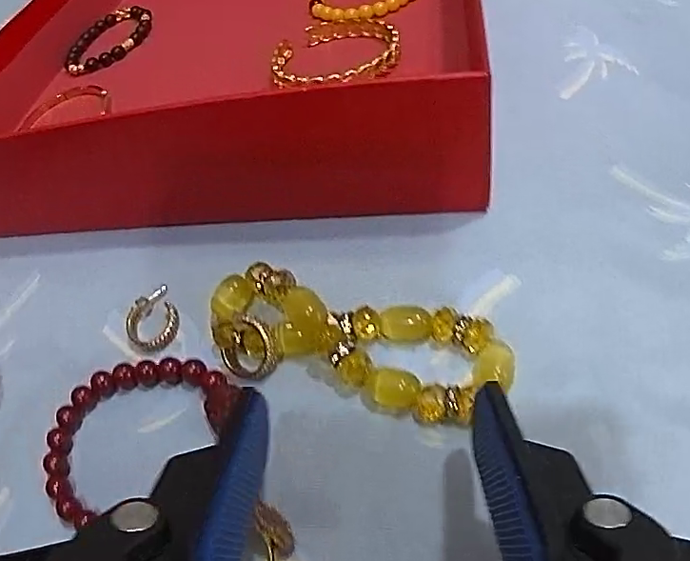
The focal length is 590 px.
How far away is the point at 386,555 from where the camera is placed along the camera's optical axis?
12.4cm

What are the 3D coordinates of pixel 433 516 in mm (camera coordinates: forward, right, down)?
(128, 20, 55)

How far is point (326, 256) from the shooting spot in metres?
0.179

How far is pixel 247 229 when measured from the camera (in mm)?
192

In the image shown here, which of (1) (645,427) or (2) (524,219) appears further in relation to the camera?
(2) (524,219)

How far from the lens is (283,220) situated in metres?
0.191

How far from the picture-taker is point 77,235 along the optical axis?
0.207 m

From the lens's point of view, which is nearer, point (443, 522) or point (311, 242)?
point (443, 522)

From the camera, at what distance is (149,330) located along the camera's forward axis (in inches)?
6.91

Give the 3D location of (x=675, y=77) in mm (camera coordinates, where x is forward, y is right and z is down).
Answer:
(211, 139, -85)

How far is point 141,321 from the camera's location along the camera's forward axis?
0.178 metres

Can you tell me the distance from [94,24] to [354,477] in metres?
0.326

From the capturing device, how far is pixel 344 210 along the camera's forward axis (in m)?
0.183

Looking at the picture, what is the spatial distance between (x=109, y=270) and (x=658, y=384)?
0.174 m

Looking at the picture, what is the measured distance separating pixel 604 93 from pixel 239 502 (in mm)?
202

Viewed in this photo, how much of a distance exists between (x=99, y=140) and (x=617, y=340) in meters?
0.160
